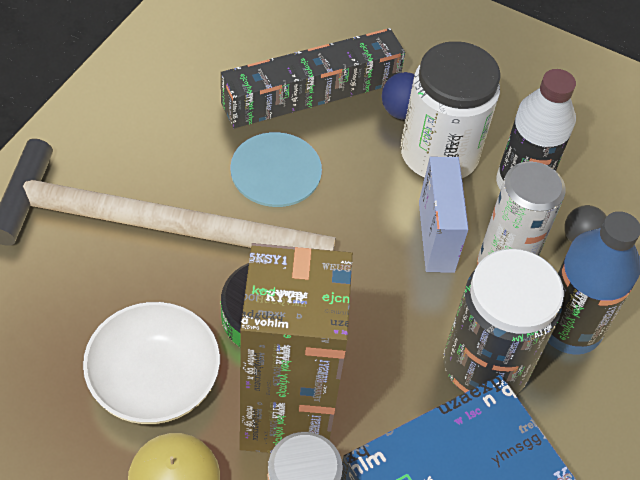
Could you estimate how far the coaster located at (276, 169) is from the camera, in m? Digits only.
1.07
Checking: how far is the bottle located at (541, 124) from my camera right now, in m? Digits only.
0.98
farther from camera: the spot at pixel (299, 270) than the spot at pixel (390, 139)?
Nope.
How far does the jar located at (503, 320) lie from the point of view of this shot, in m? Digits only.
0.84
